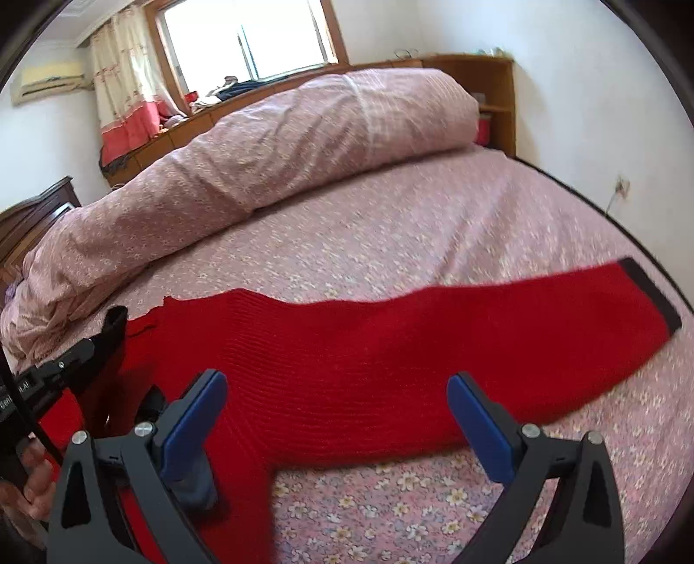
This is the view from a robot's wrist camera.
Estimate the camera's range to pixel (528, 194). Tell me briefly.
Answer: From the lens, pixel (528, 194) is about 27.7 cm away.
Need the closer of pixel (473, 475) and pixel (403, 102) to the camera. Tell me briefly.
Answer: Checking pixel (473, 475) against pixel (403, 102), the one with less depth is pixel (473, 475).
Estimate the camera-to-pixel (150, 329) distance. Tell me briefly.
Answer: From where the picture was taken, pixel (150, 329) is about 28.0 cm away.
